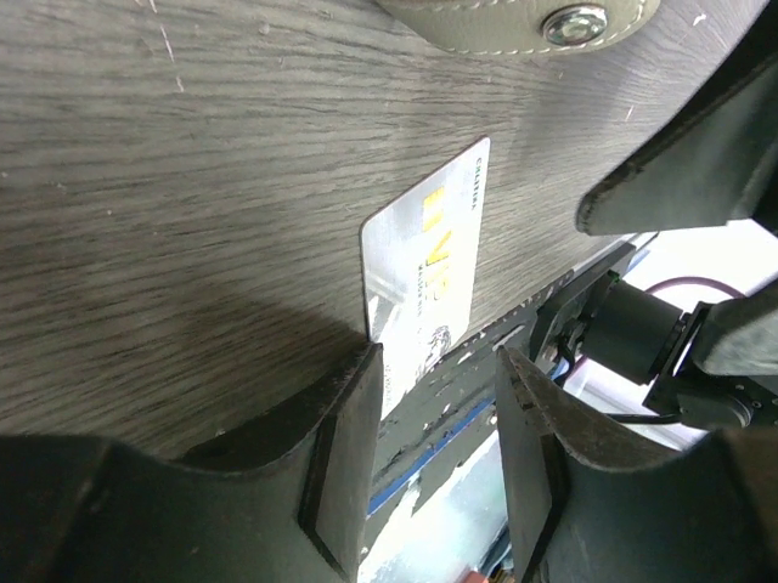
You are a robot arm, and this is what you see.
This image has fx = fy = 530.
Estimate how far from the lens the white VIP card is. 14.3 centimetres or so.
